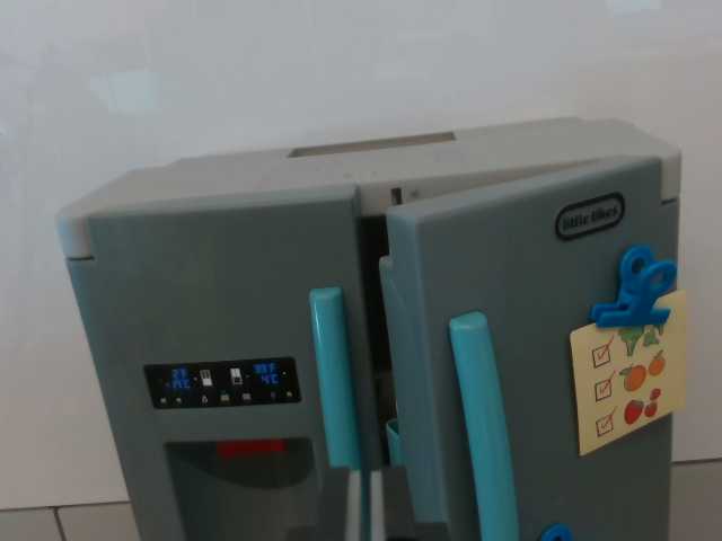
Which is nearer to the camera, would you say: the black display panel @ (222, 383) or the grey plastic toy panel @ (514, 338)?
The grey plastic toy panel
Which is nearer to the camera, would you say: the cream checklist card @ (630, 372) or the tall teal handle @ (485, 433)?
The tall teal handle
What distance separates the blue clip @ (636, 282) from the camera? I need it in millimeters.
Approximately 381 mm
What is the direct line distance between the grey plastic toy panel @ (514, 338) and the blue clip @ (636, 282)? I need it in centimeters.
Approximately 8.2 cm
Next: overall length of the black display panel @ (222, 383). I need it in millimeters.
Approximately 93 mm
